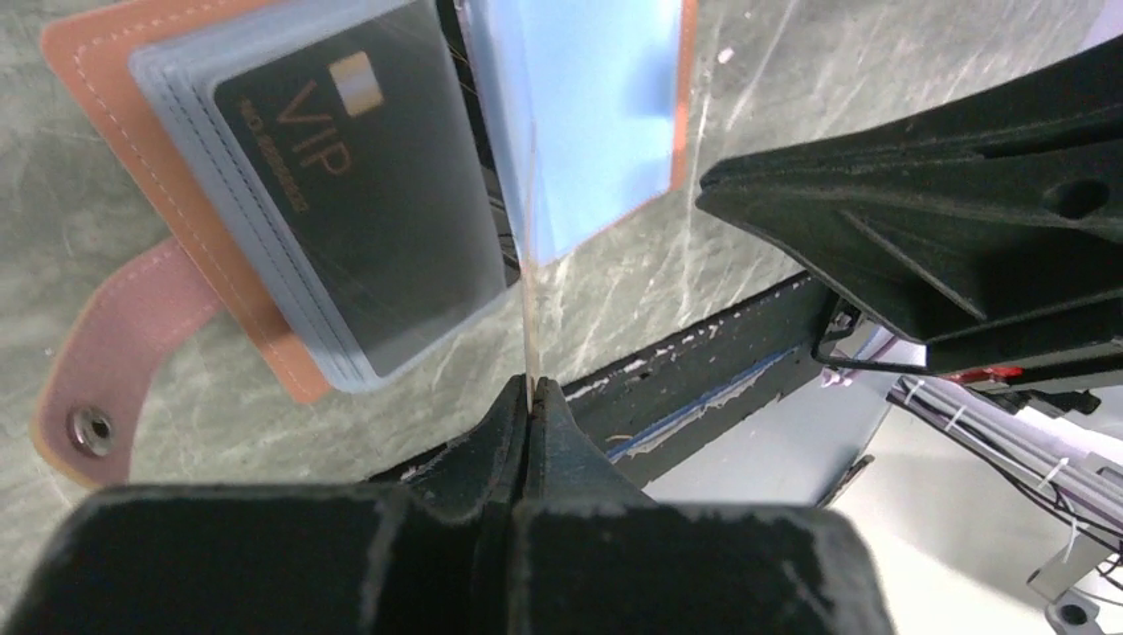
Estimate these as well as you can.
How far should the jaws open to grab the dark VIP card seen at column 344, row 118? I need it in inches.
It's about 1.9 in across.
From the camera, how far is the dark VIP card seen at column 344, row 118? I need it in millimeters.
That's 118 mm.
